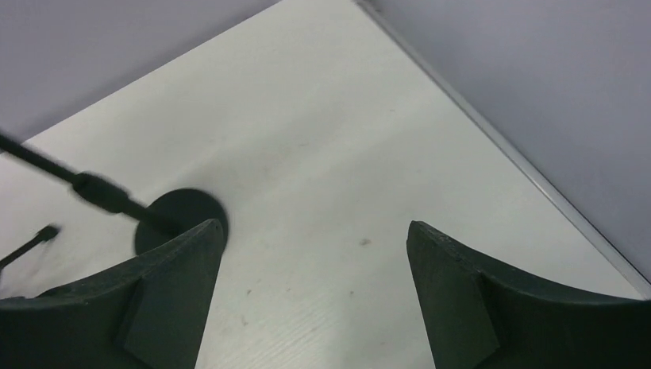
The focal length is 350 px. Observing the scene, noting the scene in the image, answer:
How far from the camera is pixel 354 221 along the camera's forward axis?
37.2cm

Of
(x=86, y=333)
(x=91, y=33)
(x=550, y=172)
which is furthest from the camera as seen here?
(x=91, y=33)

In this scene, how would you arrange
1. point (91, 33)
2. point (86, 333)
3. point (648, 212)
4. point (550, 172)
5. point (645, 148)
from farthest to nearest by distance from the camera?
1. point (91, 33)
2. point (550, 172)
3. point (648, 212)
4. point (645, 148)
5. point (86, 333)

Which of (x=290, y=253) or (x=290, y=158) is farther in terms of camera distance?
(x=290, y=158)

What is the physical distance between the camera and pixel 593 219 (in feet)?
1.19

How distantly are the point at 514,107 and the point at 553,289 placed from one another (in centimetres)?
37.6

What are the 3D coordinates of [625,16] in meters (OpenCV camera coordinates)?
(0.215, -0.120, 0.247)

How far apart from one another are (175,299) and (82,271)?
38.4cm

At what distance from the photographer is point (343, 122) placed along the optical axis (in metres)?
0.42

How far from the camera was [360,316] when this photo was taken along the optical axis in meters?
0.33

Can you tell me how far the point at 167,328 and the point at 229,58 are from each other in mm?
468

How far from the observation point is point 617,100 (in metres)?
0.28

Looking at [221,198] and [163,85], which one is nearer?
[221,198]

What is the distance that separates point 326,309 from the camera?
1.114ft

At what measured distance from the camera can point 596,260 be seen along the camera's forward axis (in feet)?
1.06

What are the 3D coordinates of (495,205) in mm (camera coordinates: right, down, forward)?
(176, 22, 357)

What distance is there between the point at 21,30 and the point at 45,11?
0.04m

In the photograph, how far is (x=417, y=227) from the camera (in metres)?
0.14

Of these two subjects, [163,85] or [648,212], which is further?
[163,85]

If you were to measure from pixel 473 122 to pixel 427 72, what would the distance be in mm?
92

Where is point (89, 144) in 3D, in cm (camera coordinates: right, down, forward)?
(-32.8, -5.6, 46.9)

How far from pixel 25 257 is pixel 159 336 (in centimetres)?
45.8

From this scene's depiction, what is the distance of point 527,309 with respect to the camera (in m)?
0.07
